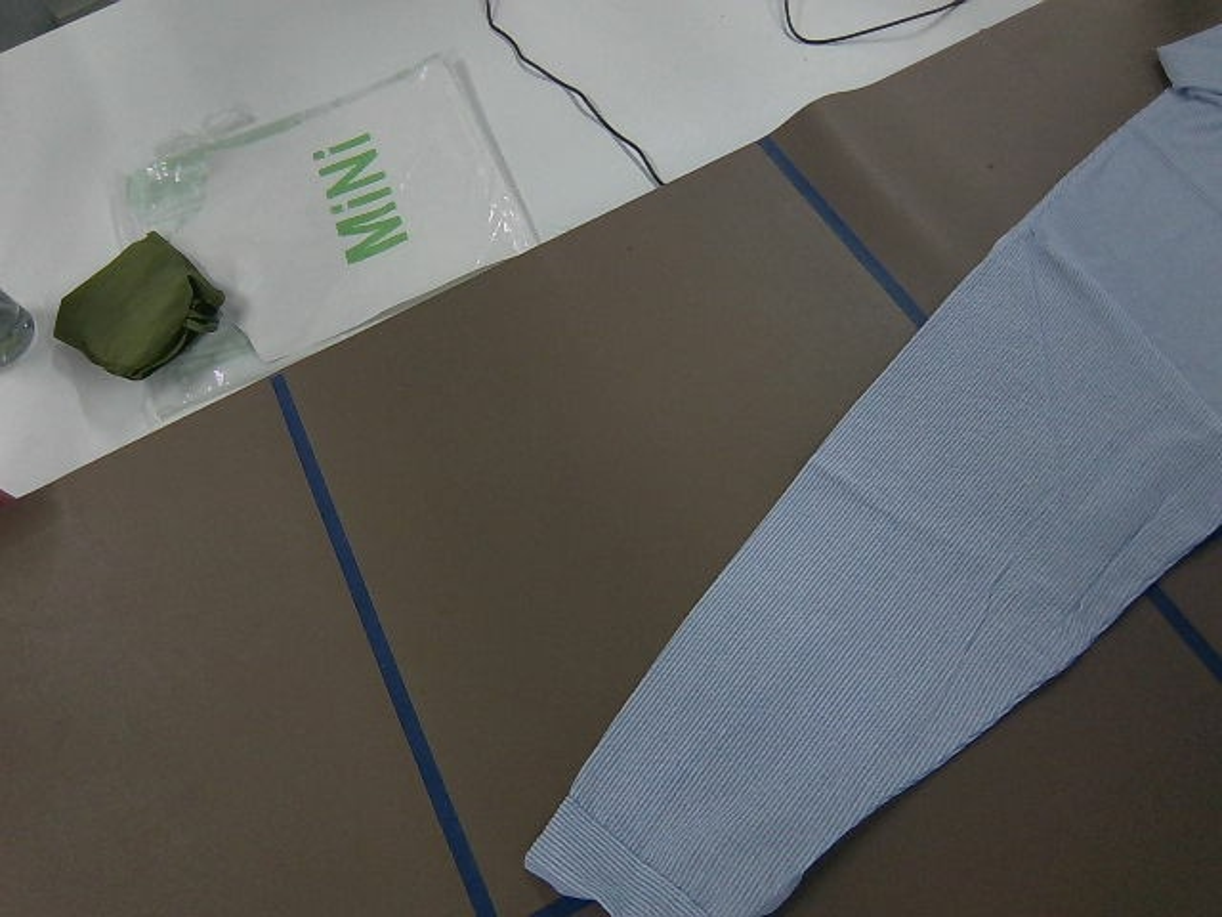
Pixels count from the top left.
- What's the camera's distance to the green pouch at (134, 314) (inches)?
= 29.5
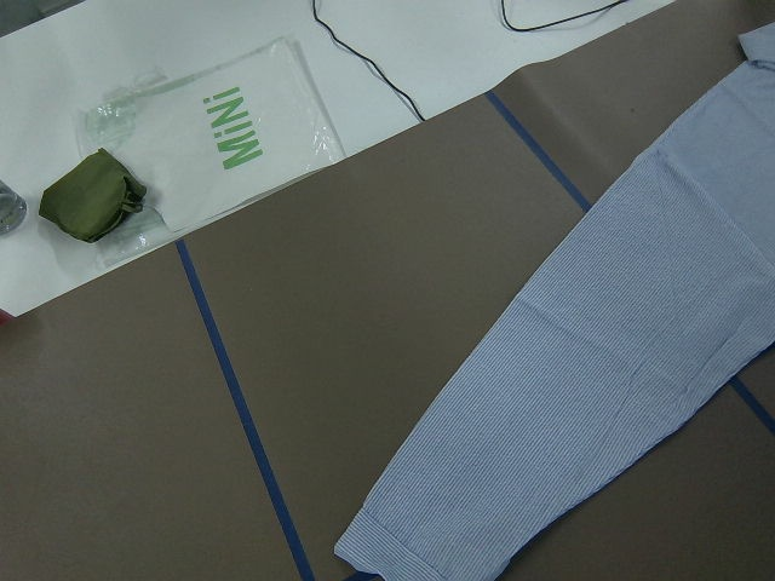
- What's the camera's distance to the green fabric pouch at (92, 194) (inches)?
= 29.8
